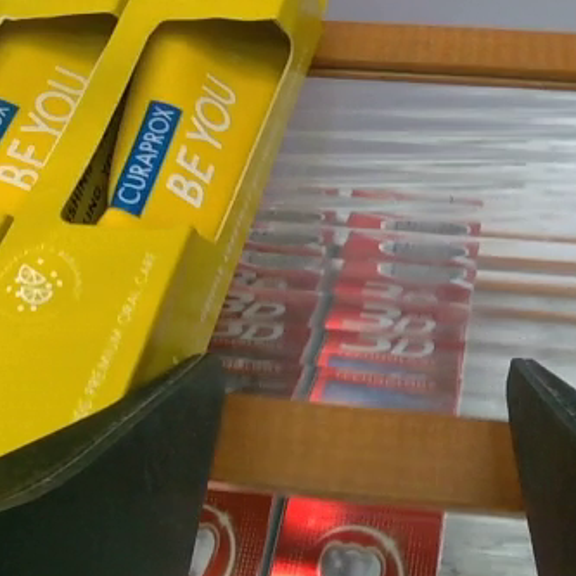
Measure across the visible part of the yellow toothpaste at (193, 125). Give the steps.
True size ≈ 3.0 cm
Opposite edges: (126, 100), (252, 148)
Size in pixels = √((252 − 126)² + (148 − 100)²) = 135 px
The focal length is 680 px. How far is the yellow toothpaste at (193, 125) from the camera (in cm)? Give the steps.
Distance = focal length × true size / size in pixels = 680 × 3.0 / 135 = 15.1 cm
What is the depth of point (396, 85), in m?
0.20
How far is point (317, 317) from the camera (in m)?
0.27
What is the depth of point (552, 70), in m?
0.19
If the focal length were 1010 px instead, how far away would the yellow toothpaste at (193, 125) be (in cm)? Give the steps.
Distance = focal length × true size / size in pixels = 1010 × 3.0 / 135 = 22.4 cm
